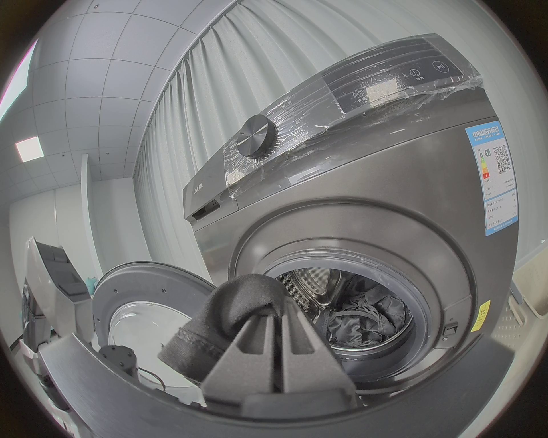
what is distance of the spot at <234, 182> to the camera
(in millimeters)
223
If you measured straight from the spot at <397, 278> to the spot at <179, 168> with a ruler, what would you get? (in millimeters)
1701
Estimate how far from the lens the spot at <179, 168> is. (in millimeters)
1300
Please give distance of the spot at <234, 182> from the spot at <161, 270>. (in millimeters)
245
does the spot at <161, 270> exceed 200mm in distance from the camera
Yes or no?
Yes.
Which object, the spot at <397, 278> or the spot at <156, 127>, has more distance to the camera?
spot at <156, 127>
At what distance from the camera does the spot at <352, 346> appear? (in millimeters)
287
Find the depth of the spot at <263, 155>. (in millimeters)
185
